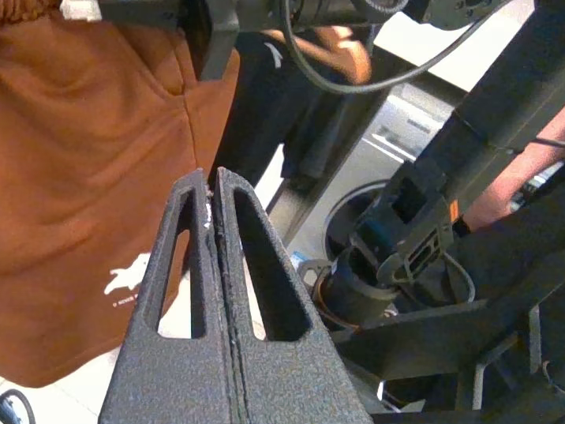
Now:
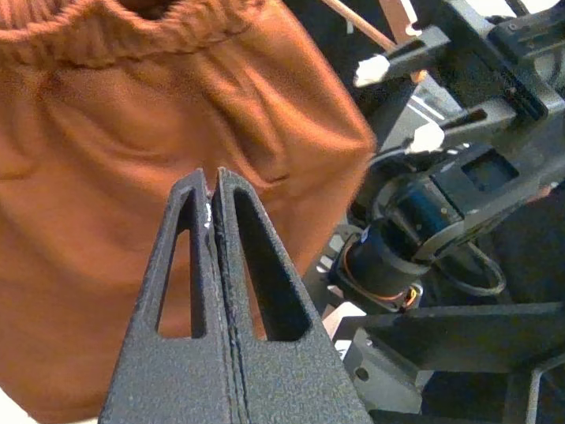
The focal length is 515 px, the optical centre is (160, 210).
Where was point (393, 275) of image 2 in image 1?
[363, 302]
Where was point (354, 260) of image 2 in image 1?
[327, 291]
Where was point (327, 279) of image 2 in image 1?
hidden
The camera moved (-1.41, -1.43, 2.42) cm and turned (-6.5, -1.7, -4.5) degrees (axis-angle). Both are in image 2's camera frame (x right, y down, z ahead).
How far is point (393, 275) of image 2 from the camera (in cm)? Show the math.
Match in image 1: (363, 302)
Lens distortion: small
Corrected for the turn = (363, 302) rotated by (6.5, 1.7, 4.5) degrees = (372, 260)
Parallax in x = 372 - 393 = -21 px
Pixels from centre = 372 - 160 = 212 px
Depth = (focal length × move right - pixels from centre × move ahead) / parallax = (515 × (-1.41) - 212 × 2.42) / (-21) = (-726.15 - 513.04) / (-21) = -1239.19 / (-21) = 59.0 cm
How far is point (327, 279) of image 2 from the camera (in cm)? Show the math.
Match in image 1: hidden, so can't triangulate
Depth by eye ≈ 66.5 cm
